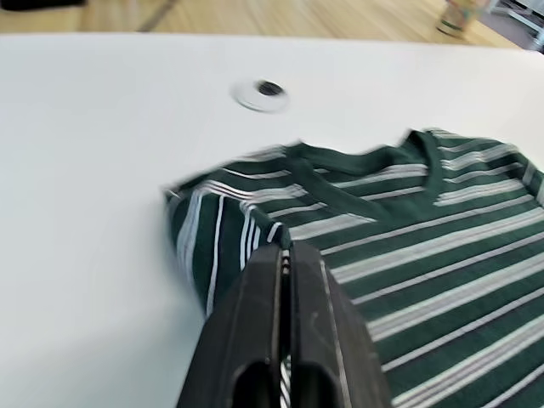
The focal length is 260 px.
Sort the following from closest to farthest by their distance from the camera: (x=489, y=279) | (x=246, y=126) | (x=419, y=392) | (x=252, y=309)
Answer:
1. (x=252, y=309)
2. (x=419, y=392)
3. (x=489, y=279)
4. (x=246, y=126)

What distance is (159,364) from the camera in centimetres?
12.7

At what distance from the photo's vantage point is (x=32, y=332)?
0.124 meters

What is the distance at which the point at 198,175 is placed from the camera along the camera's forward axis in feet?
0.628

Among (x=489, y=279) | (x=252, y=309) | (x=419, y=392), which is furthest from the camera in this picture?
(x=489, y=279)

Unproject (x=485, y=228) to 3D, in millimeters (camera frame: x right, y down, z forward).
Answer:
(155, 5, 192)

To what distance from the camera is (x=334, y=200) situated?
0.596 feet

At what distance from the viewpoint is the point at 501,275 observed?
0.557 feet

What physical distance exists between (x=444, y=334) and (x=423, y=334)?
13 millimetres

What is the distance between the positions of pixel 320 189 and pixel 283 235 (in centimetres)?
7.6

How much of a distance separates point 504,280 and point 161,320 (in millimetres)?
213

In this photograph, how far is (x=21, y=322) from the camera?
0.125 m

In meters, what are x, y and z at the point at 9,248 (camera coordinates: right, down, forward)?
(-0.151, 0.015, 0.143)

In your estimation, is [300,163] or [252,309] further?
[300,163]

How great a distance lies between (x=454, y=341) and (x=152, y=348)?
0.159 m

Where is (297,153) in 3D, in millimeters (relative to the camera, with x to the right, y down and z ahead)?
(16, -55, 208)

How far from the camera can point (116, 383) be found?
0.120 metres

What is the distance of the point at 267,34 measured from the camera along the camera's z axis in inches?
14.23

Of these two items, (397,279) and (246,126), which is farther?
(246,126)

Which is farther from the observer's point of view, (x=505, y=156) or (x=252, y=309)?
(x=505, y=156)

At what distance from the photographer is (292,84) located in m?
0.284

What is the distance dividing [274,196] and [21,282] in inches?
5.82

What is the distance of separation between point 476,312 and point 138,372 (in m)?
0.187
